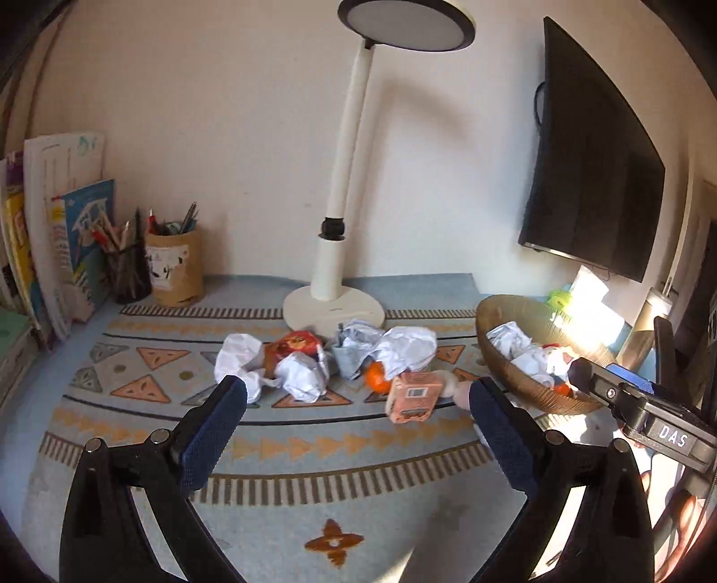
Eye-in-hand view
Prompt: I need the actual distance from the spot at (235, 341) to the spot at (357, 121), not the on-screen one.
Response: 31.7 centimeters

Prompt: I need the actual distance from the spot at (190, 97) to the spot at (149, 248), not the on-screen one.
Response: 25.5 centimeters

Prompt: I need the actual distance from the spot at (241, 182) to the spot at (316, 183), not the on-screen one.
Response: 12.4 centimeters

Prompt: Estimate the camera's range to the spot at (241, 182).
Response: 39.0 centimeters

